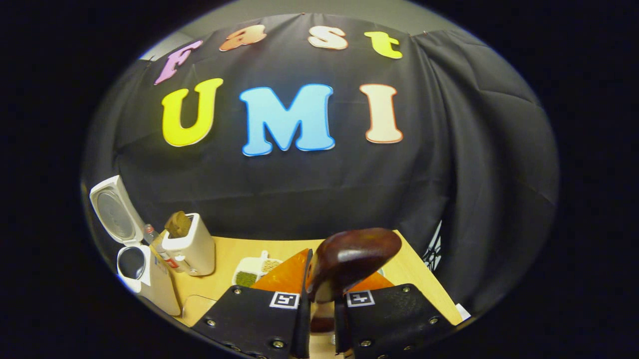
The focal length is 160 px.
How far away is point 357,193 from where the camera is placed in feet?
2.06

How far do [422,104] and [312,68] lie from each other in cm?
52.0

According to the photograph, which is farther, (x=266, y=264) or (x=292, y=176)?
(x=292, y=176)

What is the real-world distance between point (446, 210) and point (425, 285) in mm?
459

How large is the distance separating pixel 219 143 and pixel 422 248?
3.640 ft

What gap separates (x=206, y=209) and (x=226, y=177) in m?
0.20

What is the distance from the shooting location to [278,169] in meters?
0.57

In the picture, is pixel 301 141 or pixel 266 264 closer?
pixel 266 264

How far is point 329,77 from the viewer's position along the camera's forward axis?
1.614ft

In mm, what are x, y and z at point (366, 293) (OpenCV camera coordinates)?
(25, 68, 64)

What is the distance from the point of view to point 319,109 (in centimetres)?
52.5

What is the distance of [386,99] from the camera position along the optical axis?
53.7 centimetres

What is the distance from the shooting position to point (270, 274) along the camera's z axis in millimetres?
89

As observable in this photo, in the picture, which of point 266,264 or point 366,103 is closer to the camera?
point 266,264

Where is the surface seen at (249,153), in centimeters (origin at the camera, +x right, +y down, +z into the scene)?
(-25.5, -12.0, 53.3)

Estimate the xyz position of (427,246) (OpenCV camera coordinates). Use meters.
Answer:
(0.596, 0.404, 0.682)

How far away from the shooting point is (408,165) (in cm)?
60.8

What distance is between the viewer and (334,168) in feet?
1.94

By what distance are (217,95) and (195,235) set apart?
565 millimetres

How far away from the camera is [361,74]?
19.71 inches

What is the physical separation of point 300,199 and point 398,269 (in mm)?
450
